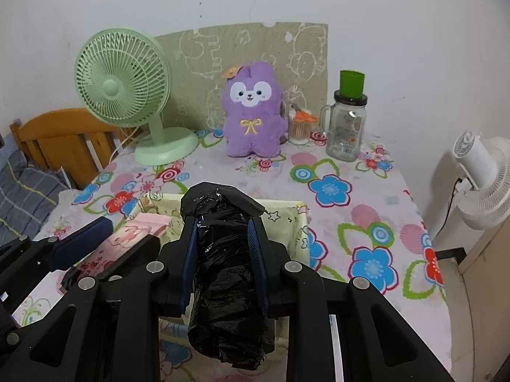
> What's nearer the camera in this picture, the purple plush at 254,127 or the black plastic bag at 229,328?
the black plastic bag
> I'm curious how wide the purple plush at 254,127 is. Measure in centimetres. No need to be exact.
12 centimetres
